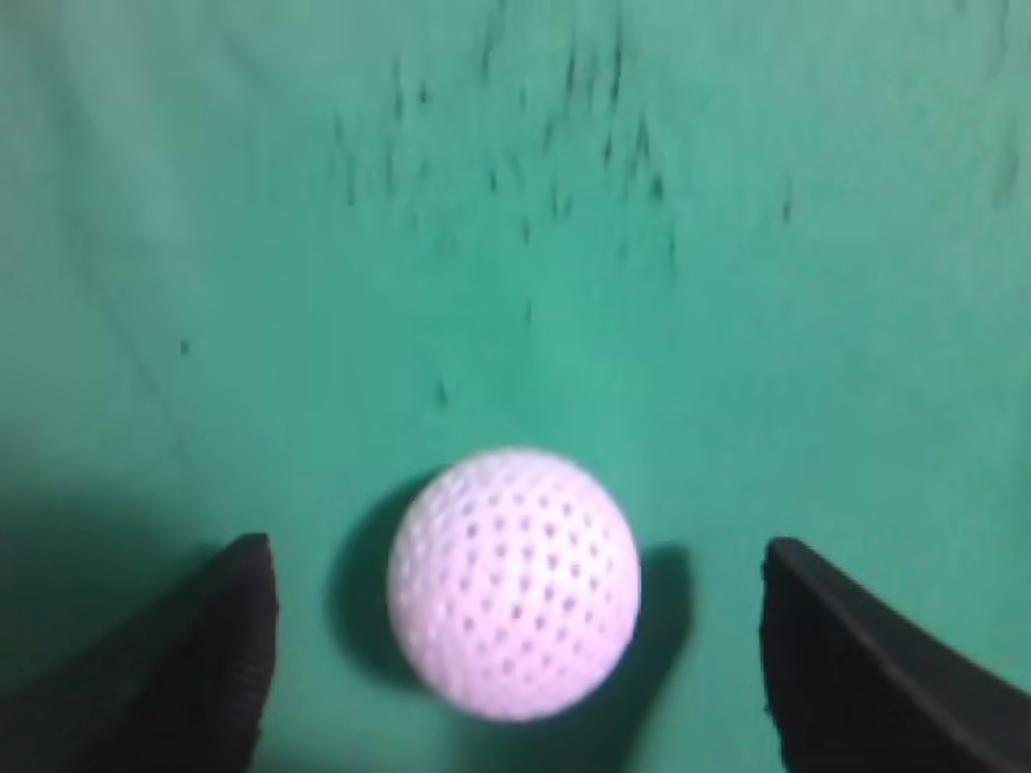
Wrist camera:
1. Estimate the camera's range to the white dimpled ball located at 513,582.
Roughly 11.8 cm.
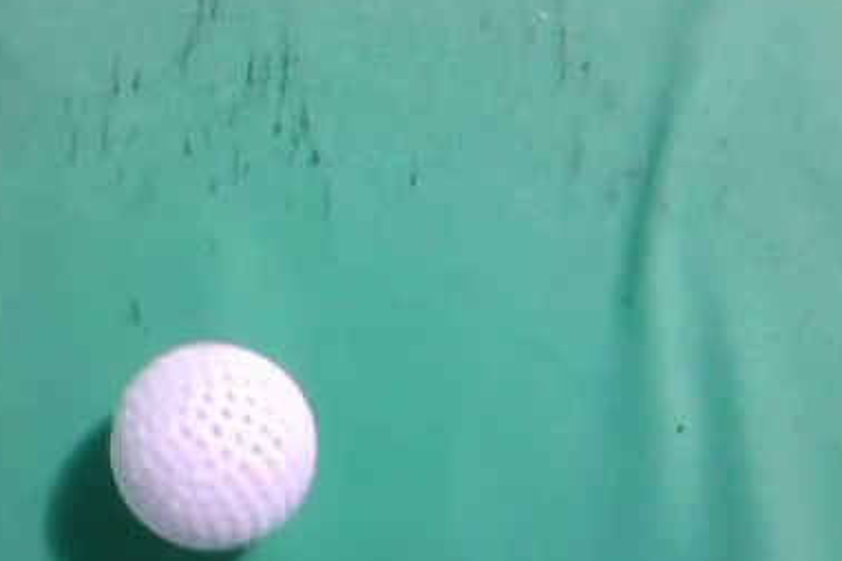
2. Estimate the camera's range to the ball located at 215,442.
Roughly 19.7 cm.
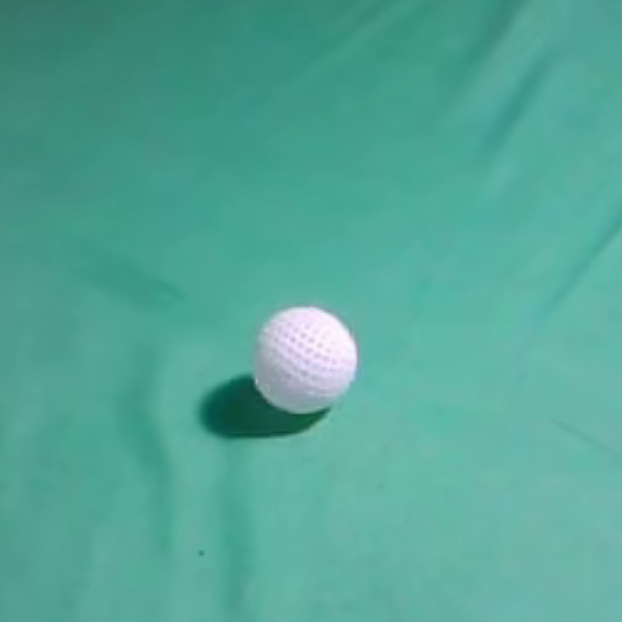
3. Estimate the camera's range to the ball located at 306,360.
Roughly 45.4 cm.
